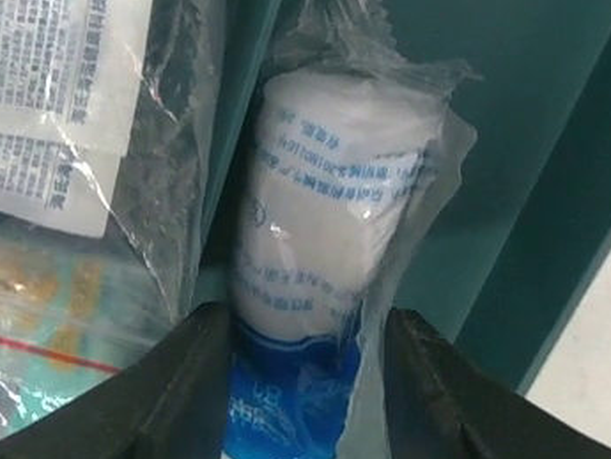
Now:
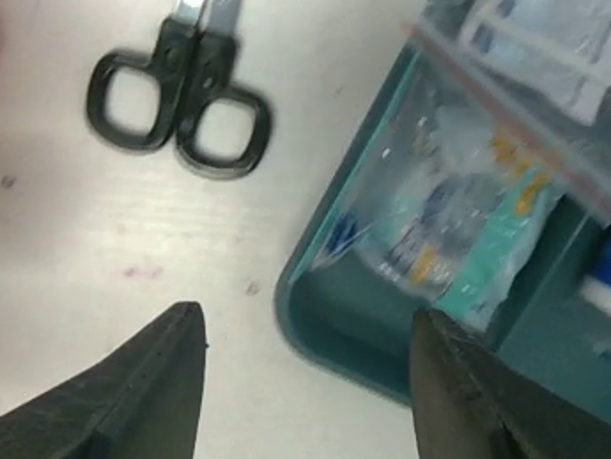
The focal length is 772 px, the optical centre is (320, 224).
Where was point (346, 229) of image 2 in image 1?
out of view
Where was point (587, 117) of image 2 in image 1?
[95, 224]
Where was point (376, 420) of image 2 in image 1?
out of view
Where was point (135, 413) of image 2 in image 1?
on the gripper
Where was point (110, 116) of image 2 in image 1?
out of view
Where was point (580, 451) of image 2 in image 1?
on the gripper
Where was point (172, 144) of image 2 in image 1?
out of view
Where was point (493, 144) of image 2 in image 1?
out of view
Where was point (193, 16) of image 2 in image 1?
out of view
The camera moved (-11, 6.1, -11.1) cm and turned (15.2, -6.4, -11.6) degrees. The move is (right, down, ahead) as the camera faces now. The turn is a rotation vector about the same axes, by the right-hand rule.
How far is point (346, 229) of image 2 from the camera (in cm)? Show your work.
In image 1: out of view, so can't triangulate
Estimated depth ≈ 25.7 cm
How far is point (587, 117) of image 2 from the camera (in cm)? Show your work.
In image 1: (95, 224)
Lens distortion: small
With the camera's turn undone = (95, 224) rotated by (-15.2, 6.4, 11.6) degrees = (165, 392)
Parallax in x = 165 − 587 = -422 px
Pixels from centre = 165 − 320 = -155 px
Depth = (focal length × move right − pixels from centre × move ahead) ÷ parallax = (772 × (-11) − (-155) × (-11.1)) ÷ (-422) = (-8492 − 1720.5) ÷ (-422) = -10212.5 ÷ (-422) = 24.2 cm
